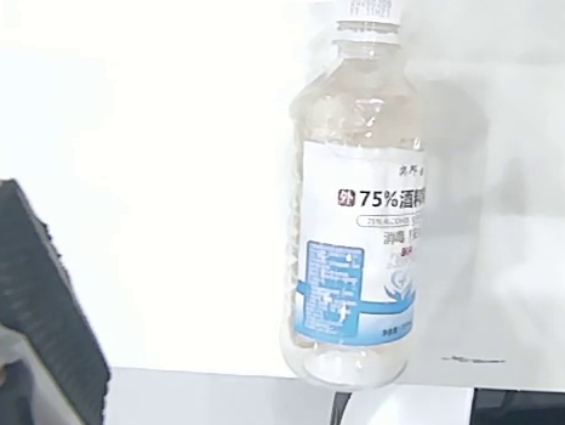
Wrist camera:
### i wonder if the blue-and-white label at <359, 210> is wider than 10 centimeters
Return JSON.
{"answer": false}

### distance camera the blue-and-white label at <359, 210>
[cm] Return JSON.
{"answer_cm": 24.7}

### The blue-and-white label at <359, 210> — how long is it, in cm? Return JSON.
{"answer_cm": 8.8}

